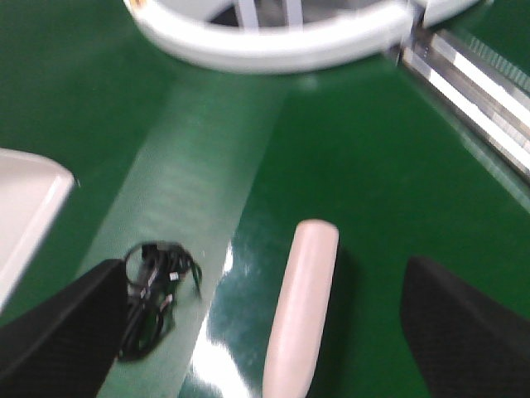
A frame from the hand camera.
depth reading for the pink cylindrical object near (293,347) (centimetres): 29.9
